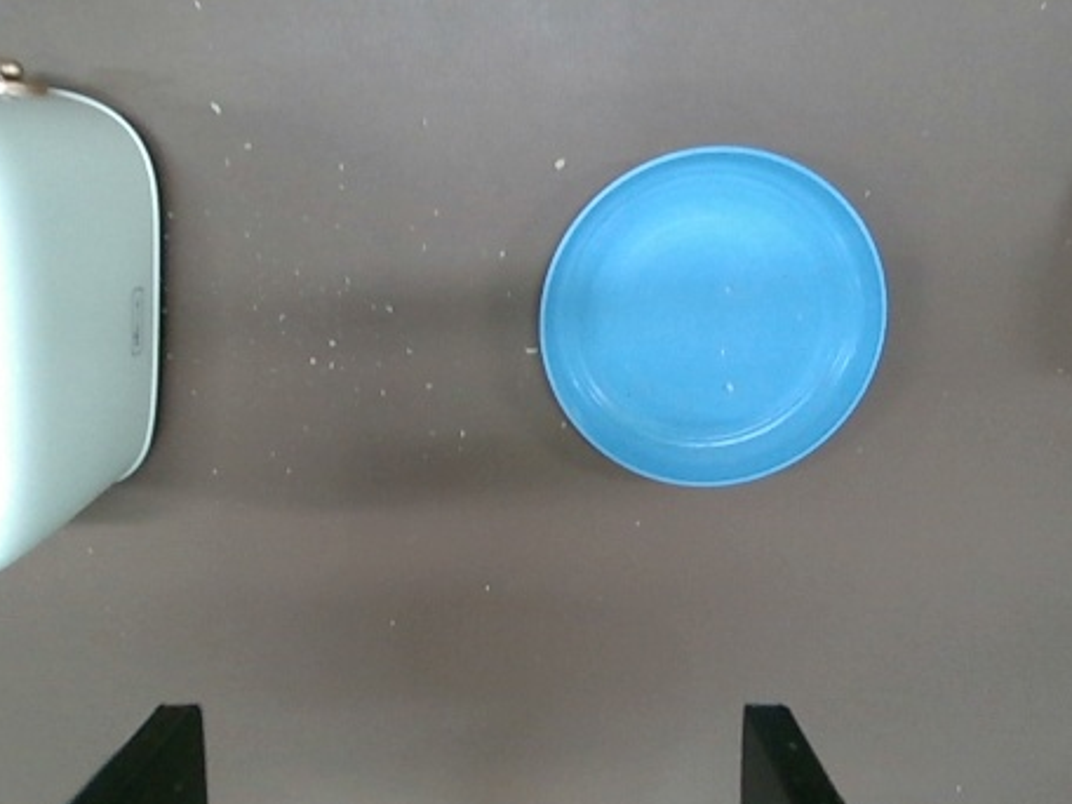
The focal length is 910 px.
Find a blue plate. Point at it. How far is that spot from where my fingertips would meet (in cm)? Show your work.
Where the fingertips would meet: pixel (477, 723), depth ≈ 16.4 cm
Blue plate: pixel (718, 287), depth ≈ 53.4 cm
Ahead = object depth − fingertip depth = 53.4 − 16.4 = 37.0 cm
Right of the fingertips ≈ 11.8 cm
Down from the fingertips ≈ -11.5 cm
Distance = √(ahead² + right² + down²) = √(37.0² + 11.8² + (-11.5)²) = 40.5 cm
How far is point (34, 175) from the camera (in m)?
0.396
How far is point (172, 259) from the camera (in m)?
0.536
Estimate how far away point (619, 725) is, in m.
0.625
